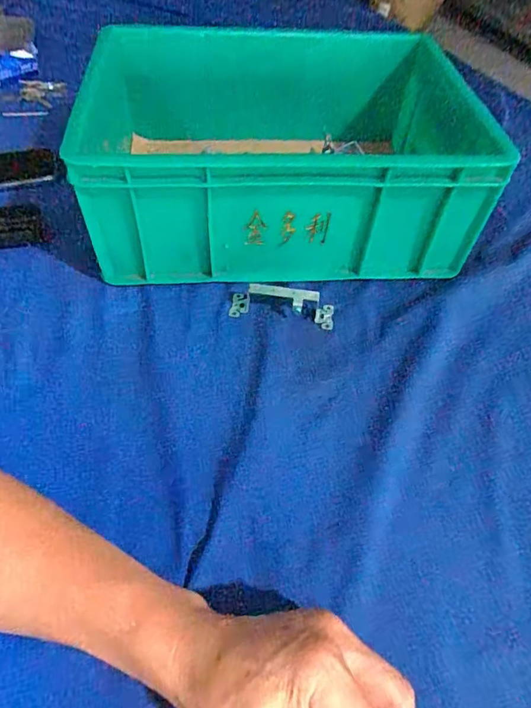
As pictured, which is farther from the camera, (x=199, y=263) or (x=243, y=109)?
(x=243, y=109)

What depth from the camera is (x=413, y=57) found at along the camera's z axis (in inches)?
22.74

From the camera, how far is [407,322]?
482mm

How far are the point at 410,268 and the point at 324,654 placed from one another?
39.0 centimetres

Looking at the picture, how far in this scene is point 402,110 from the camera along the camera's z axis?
0.62 meters

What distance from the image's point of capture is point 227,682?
235 mm

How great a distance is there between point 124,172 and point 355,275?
253 millimetres

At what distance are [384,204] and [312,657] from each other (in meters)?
0.37

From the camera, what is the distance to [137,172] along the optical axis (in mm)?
397

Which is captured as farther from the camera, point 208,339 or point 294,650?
point 208,339

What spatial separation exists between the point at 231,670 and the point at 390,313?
353 mm

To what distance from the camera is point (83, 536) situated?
294 millimetres

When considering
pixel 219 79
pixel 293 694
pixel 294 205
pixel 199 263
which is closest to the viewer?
pixel 293 694

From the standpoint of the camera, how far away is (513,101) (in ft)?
2.29

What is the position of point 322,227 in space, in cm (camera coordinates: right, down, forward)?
(5.6, -12.4, 46.5)

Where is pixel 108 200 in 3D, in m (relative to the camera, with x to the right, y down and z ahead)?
(-0.142, -0.139, 0.428)

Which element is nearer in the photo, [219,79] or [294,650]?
[294,650]

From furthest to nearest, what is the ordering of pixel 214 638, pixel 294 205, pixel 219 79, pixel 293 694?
1. pixel 219 79
2. pixel 294 205
3. pixel 214 638
4. pixel 293 694

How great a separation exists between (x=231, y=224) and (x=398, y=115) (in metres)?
0.34

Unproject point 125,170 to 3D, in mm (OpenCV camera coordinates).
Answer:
(-116, -152, 393)

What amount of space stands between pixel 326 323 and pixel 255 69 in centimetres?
37.6

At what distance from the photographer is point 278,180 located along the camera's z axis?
0.41 metres

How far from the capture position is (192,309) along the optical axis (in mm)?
501
